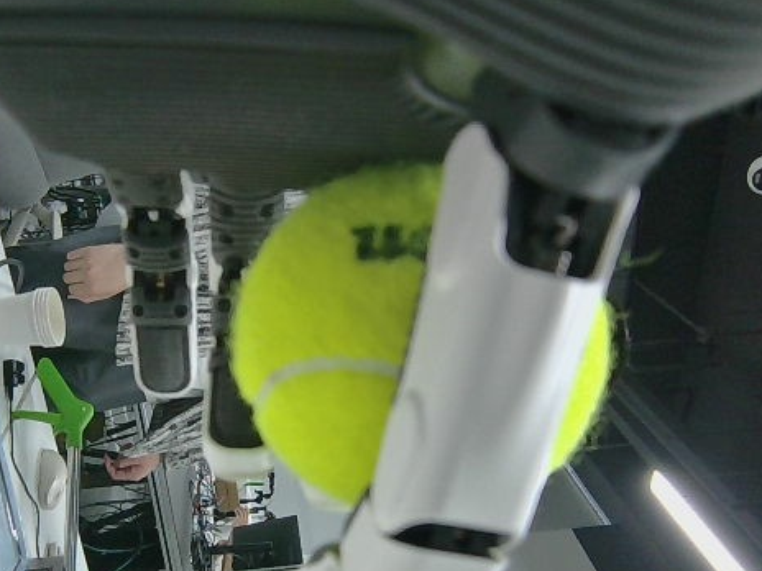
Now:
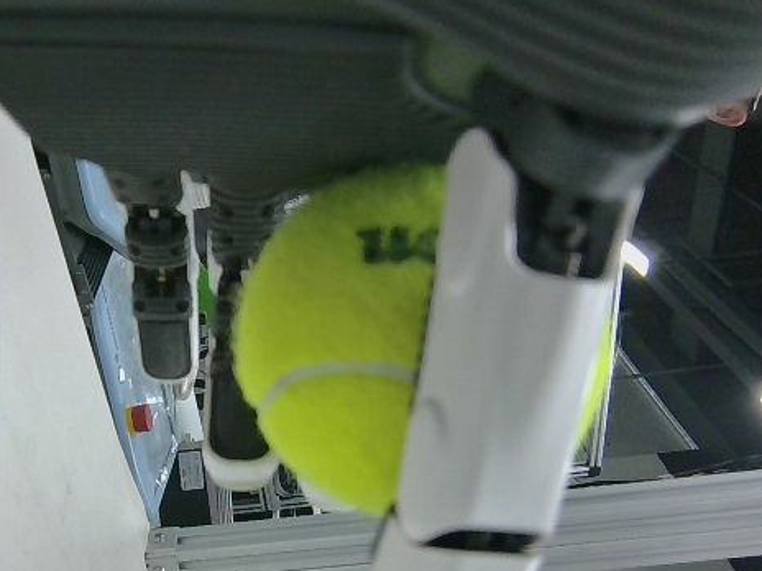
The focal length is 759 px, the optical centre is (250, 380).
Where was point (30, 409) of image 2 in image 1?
out of view
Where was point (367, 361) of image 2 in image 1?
moved
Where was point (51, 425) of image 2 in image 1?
out of view
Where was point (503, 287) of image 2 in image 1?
moved
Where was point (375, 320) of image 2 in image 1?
moved
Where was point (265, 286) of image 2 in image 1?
moved
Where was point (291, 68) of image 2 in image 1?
on the gripper
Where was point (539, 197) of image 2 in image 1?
on the gripper
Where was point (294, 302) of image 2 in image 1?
moved
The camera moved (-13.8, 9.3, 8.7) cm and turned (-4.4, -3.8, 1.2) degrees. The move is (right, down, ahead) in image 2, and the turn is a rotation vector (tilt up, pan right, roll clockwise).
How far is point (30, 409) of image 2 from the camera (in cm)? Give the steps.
In image 1: out of view, so can't triangulate
Depth ≈ 40.7 cm
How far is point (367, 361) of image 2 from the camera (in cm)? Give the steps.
In image 1: it moved, so can't triangulate
Depth ≈ 9.7 cm
